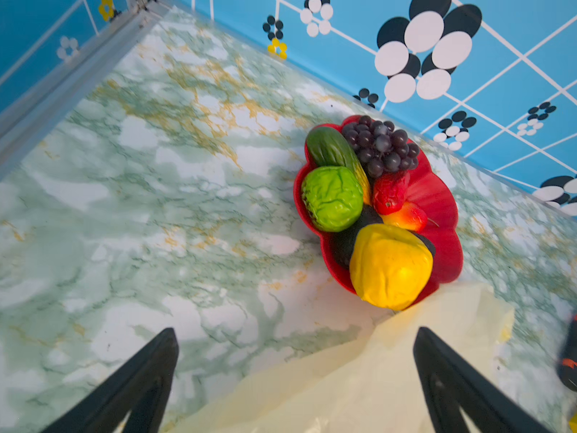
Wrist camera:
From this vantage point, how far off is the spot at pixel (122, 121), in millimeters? Approx. 287 millimeters.
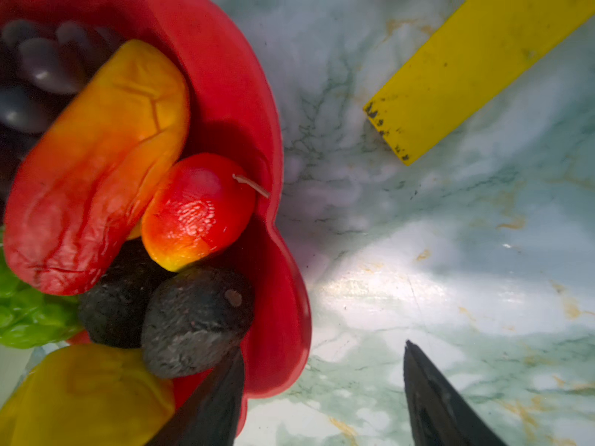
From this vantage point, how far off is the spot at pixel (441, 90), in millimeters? Approx. 84 millimeters.
